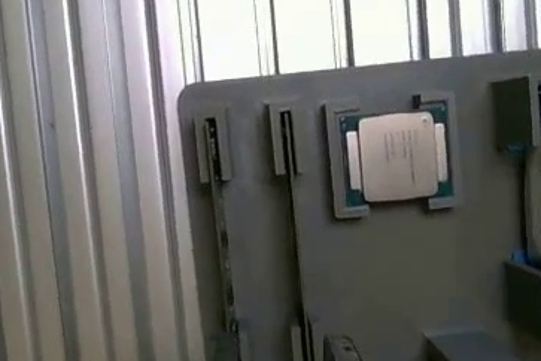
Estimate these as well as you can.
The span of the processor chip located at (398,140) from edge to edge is 4 cm.
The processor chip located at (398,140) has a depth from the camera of 29 cm.
